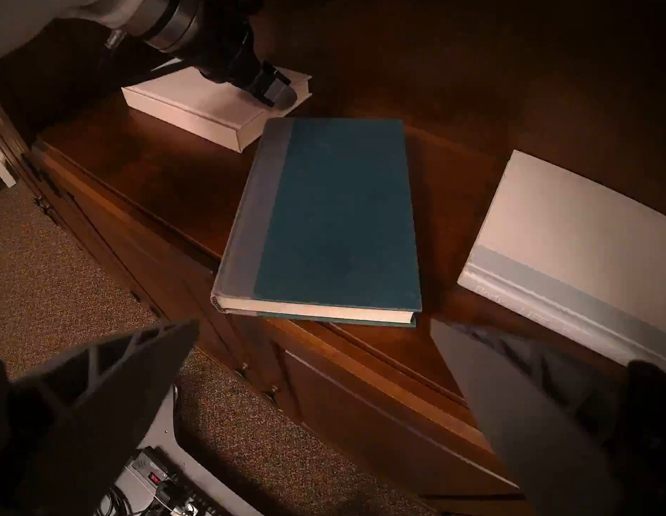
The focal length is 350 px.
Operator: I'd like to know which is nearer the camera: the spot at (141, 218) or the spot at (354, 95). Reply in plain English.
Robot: The nearer one is the spot at (141, 218).
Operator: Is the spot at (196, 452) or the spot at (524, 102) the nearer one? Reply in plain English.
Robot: The spot at (524, 102) is closer to the camera.
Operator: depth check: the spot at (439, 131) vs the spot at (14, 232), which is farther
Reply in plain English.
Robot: The spot at (14, 232), I'd say.
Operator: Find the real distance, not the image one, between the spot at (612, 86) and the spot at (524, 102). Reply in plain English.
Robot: Roughly 3.4 inches in a straight line.
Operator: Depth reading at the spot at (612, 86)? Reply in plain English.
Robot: 10.9 inches.
